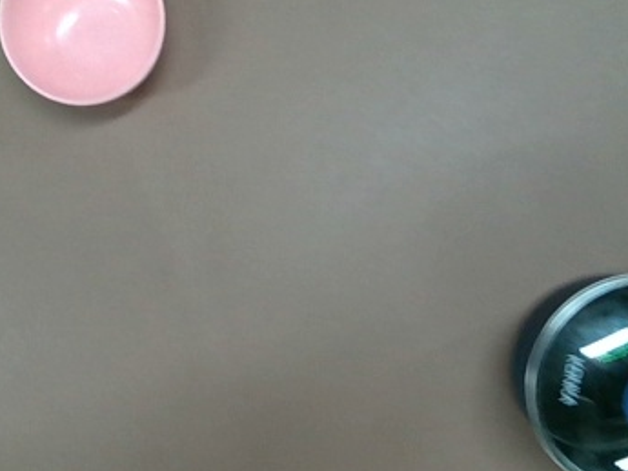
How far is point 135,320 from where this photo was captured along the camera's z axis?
0.621 m

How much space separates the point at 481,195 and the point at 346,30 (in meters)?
0.181

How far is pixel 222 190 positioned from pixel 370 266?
0.472 ft

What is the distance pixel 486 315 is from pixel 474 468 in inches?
5.33

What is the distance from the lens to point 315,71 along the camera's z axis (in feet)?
2.008

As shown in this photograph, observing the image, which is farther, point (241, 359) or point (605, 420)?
point (241, 359)

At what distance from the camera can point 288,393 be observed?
2.015ft

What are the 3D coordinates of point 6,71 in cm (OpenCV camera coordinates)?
(-27.2, -14.4, 62.3)

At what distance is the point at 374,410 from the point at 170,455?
0.617ft

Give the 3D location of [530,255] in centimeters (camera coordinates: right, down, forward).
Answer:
(18.4, 1.8, 60.6)

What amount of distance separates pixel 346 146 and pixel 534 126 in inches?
6.21

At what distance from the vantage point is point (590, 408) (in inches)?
21.26

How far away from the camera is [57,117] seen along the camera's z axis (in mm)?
622

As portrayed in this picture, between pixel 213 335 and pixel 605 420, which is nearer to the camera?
pixel 605 420

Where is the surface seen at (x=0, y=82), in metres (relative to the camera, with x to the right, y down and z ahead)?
(-0.277, -0.135, 0.623)

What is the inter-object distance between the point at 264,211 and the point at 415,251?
0.442ft

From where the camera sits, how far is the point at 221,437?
616 mm

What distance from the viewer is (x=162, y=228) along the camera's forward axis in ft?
2.031

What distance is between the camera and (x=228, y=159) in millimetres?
616

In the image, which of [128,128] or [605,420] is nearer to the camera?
[605,420]

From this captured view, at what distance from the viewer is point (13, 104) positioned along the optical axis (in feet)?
2.044
